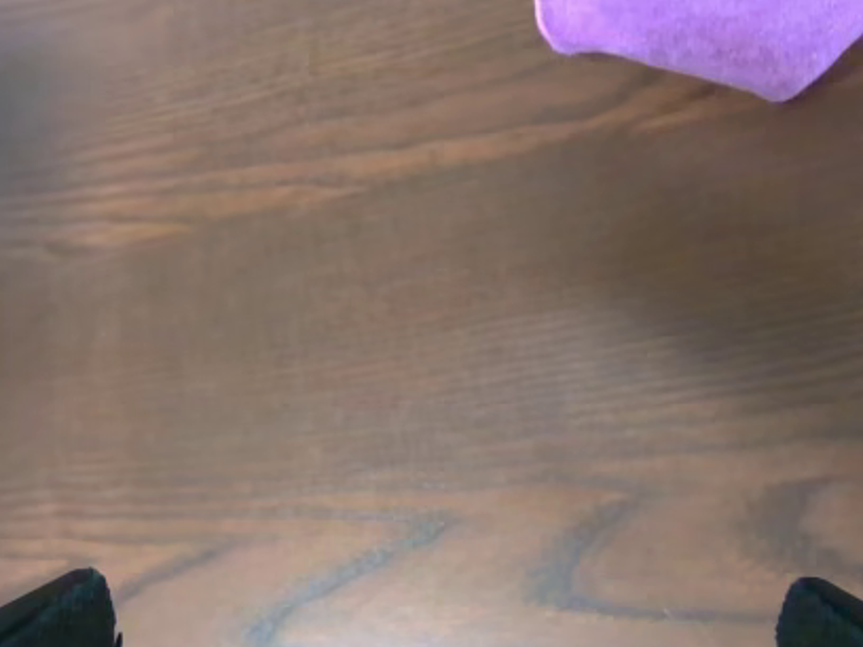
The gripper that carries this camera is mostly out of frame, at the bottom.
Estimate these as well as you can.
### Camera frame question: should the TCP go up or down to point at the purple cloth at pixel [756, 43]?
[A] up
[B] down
A

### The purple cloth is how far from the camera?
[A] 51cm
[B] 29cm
B

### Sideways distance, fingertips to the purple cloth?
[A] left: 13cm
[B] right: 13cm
B

